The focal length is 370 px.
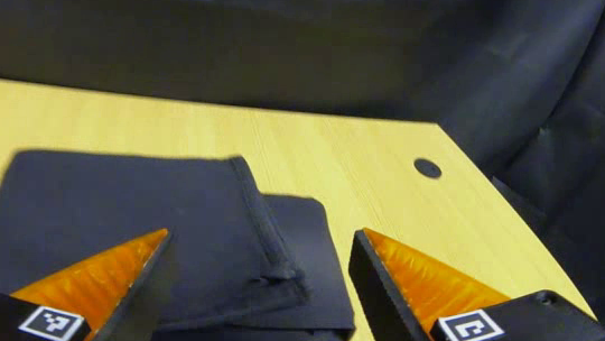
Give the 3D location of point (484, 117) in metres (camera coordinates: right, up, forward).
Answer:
(0.401, 0.113, 0.708)

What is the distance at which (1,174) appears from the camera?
291 mm

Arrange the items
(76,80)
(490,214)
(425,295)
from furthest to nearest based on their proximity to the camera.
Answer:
(490,214), (76,80), (425,295)

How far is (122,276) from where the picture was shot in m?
0.109

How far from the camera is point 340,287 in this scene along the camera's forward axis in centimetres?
33.7

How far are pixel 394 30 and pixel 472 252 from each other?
1.235 feet

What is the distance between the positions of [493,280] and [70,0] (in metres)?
0.656

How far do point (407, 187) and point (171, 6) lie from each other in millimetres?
421

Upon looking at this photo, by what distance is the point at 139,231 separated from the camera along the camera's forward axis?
305mm

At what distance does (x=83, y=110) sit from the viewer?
417 millimetres

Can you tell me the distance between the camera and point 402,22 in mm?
475

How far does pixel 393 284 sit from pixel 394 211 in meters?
0.364

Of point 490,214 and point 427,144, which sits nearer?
point 490,214

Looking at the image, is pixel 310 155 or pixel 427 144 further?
pixel 427 144

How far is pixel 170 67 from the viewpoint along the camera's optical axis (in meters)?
0.432

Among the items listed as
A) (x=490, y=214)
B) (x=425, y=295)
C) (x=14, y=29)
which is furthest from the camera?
(x=490, y=214)

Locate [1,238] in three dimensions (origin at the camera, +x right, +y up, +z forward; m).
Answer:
(-0.262, -0.089, 0.234)

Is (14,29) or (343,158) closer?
(14,29)

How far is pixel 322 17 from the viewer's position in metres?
0.427

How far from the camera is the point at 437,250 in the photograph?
425mm

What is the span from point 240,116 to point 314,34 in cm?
17.3

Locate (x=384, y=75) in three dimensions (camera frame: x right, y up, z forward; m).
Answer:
(0.135, 0.169, 0.548)

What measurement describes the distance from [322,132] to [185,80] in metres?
0.224
